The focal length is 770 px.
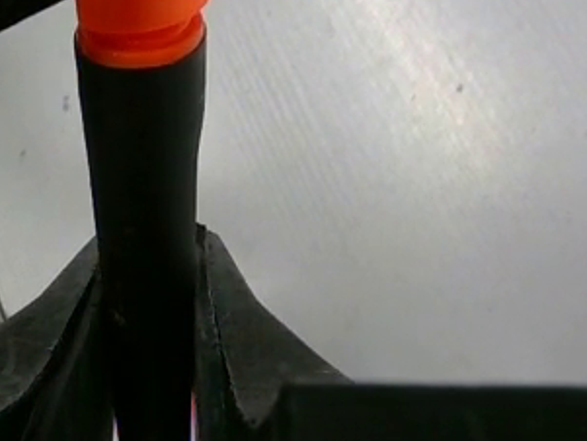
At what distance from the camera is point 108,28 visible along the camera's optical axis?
8.5 centimetres

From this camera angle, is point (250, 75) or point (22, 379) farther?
point (250, 75)

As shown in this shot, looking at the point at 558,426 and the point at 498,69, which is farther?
the point at 498,69

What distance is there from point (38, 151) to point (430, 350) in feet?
0.81

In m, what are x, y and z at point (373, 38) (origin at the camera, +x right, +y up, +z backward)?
(0.042, 0.097, -0.411)

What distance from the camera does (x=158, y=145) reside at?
0.311ft

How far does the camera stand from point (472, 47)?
1.314ft

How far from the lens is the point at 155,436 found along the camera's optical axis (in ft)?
0.41

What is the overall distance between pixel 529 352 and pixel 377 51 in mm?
165

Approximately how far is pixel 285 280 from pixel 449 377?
9.1 cm

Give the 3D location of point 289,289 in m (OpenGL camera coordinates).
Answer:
(-0.003, -0.035, -0.406)

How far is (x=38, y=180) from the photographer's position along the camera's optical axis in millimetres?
443

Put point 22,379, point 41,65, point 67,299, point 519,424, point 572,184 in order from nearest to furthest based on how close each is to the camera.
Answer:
point 519,424 → point 22,379 → point 67,299 → point 572,184 → point 41,65

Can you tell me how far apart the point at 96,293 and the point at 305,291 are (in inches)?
11.74

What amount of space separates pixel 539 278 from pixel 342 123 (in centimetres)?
12.1

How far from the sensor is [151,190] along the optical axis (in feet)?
0.32

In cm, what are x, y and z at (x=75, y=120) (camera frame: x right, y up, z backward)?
(-13.0, 6.0, -44.2)

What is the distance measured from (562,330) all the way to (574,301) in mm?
15

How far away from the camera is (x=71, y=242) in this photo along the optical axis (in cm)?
43.4

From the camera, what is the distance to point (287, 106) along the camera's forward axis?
41.7cm

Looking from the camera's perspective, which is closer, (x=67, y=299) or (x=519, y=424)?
(x=519, y=424)

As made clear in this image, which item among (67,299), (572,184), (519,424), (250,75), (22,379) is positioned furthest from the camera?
(250,75)

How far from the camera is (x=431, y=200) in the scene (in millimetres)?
397
